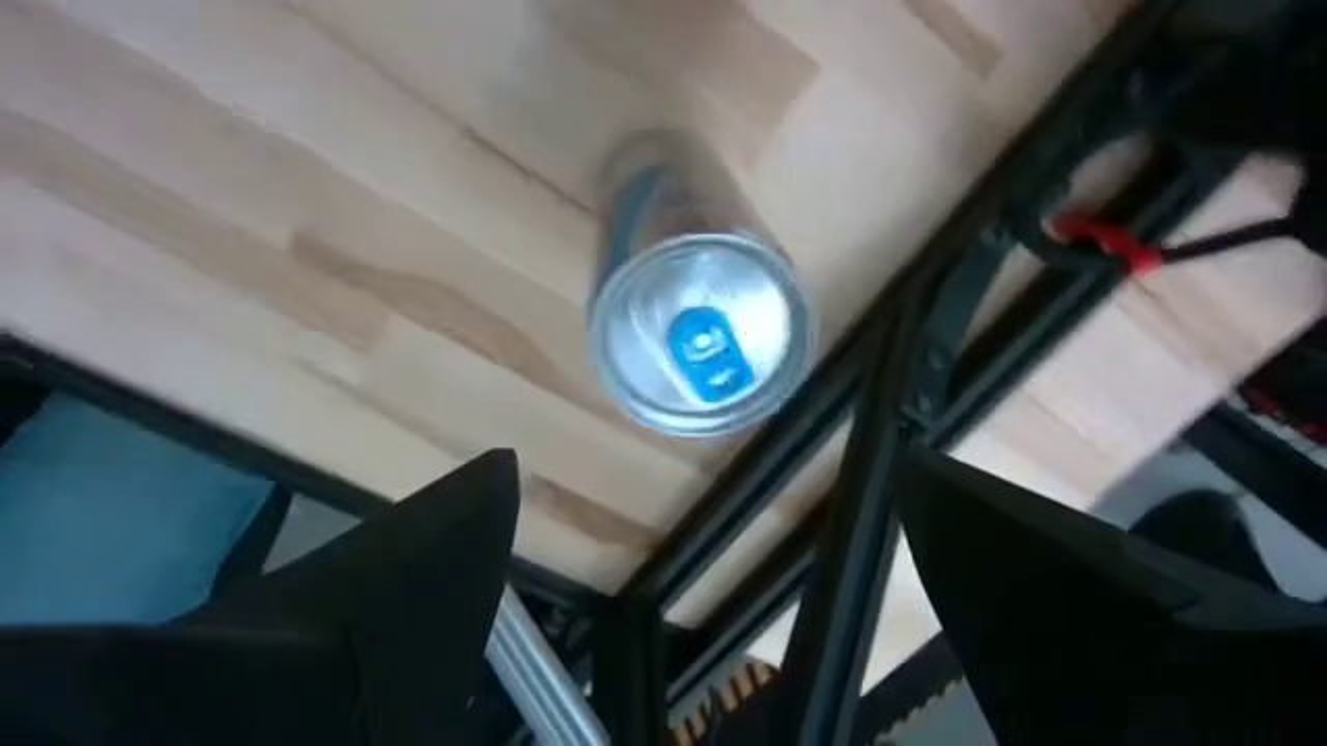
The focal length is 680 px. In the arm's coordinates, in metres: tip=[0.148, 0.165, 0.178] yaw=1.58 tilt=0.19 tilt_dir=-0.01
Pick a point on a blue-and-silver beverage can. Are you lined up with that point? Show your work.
Blue-and-silver beverage can: pixel (701, 330)
Spot straight below the gripper: (704, 332)
Gap right in the image ≈ -0.001 m
Gap up in the image ≈ 0.001 m
Image right, in the arm's axes = (cos(yaw), sin(yaw)) = (cos(1.58), sin(1.58)) = (-0.009, 1.000)
Image up, in the arm's axes = (-sin(yaw), cos(yaw)) = (-1.000, -0.009)
Move = gap right × image right + gap up × image up = -0.001 × (-0.009, 1.000) + 0.001 × (-1.000, -0.009) = (-0.001, -0.001) m
New position = tip + move = (0.148, 0.165) + (-0.001, -0.001) = (0.147, 0.164) m
Length of the move = √((-0.001)² + (-0.001)²) = 0.001 m
Lined up (within 0.02 m)? 0.001 < 0.02, so yes
